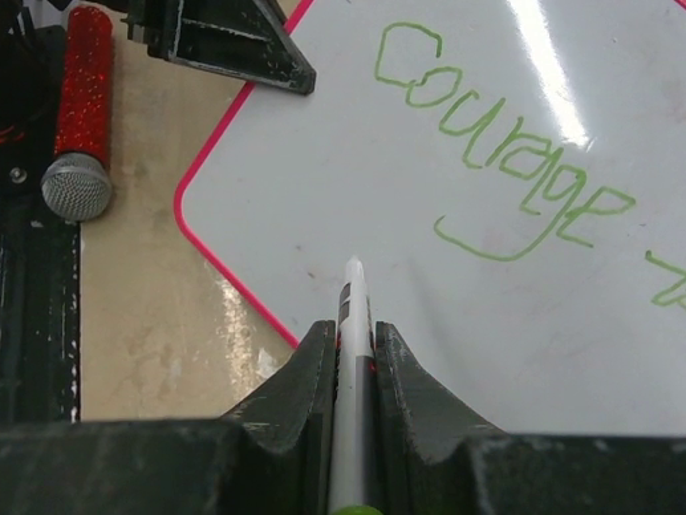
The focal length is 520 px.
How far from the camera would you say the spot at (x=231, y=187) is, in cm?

33.2 centimetres

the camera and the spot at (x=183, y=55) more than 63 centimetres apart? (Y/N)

N

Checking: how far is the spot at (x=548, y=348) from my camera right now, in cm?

28.4 centimetres

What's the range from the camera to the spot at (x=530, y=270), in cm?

28.2 centimetres

